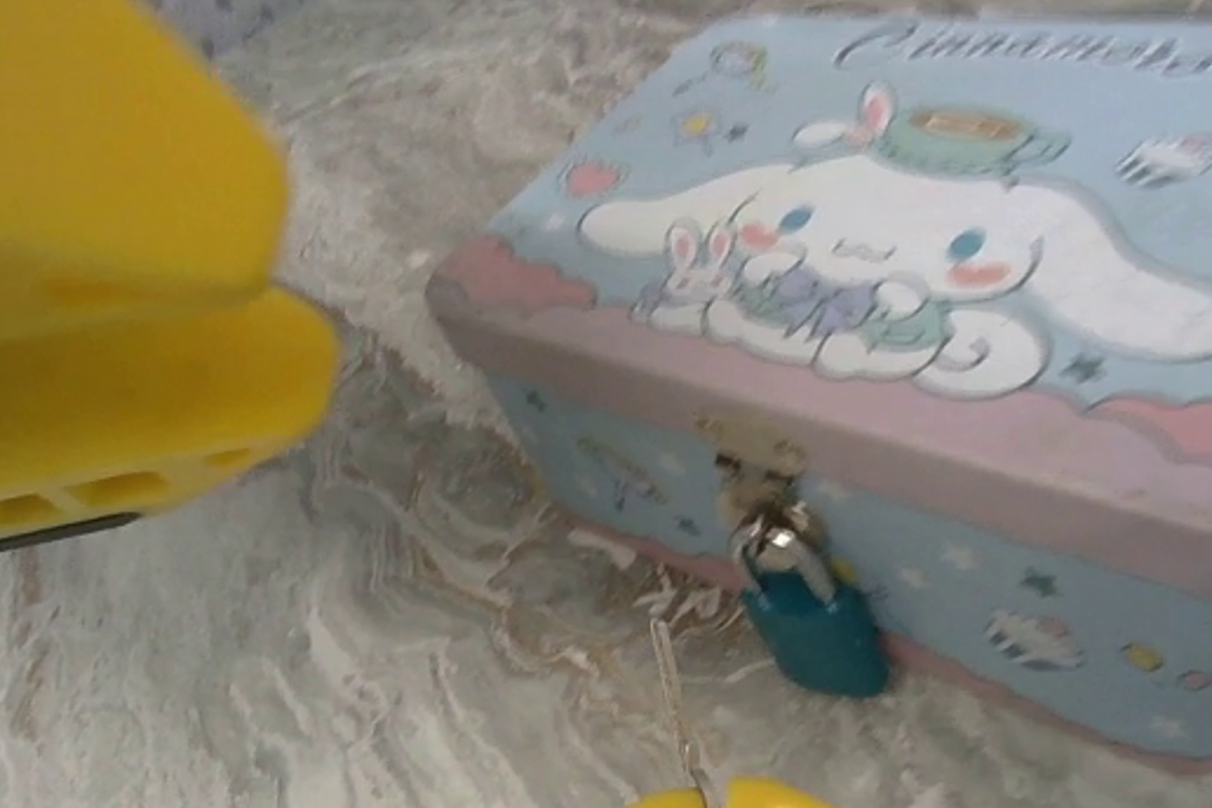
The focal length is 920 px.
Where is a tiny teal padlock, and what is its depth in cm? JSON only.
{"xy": [811, 616], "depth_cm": 16.9}
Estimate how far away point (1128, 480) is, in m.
0.121
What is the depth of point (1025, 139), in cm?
17.6
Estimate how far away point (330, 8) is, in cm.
61.3
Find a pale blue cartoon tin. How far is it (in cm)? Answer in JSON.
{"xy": [1072, 297], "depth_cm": 14.5}
